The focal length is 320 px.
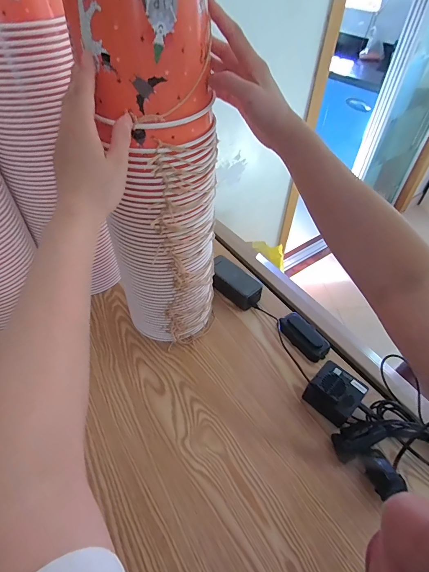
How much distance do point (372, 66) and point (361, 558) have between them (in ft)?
9.081

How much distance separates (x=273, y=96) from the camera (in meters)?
0.345

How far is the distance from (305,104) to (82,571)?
1251 mm

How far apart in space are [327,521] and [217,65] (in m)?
0.612

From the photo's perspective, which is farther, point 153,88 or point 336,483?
point 336,483

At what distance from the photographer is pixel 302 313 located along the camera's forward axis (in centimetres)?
69.7

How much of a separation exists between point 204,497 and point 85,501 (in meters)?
0.298

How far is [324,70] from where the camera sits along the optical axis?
1.031m

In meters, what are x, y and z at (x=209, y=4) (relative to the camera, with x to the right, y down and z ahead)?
(-0.005, -0.283, 0.324)

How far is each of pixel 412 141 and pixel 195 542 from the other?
7.893ft

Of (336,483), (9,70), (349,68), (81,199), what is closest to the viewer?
(81,199)

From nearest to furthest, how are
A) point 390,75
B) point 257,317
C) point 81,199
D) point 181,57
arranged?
point 81,199 → point 181,57 → point 257,317 → point 390,75

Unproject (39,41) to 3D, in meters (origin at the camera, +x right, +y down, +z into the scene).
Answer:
(-0.224, -0.312, 0.411)

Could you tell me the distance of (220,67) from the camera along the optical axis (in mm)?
385

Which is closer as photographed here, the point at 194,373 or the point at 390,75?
the point at 194,373

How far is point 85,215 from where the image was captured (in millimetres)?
280

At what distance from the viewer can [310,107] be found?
1105 millimetres

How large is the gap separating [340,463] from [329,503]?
0.194 feet

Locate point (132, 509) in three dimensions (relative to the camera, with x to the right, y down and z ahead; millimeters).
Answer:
(-113, 307, 444)

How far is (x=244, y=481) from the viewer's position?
1.559 ft

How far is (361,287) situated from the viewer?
372mm

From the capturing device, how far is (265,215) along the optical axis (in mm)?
1310

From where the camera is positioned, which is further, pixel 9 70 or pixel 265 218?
pixel 265 218
